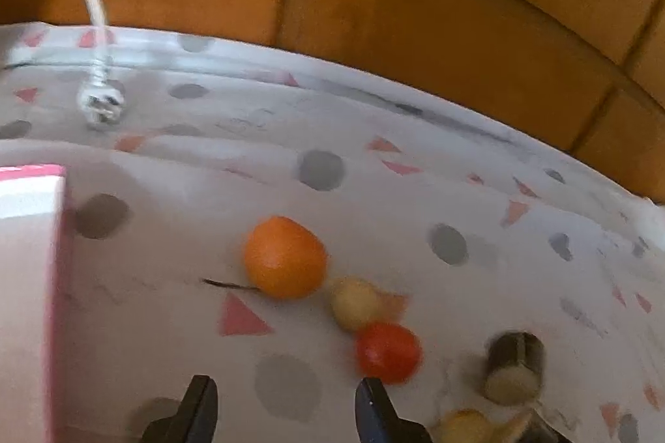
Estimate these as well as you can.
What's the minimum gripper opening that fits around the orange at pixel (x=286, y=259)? 0.039 m.
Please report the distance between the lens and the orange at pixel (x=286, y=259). 0.175 m.
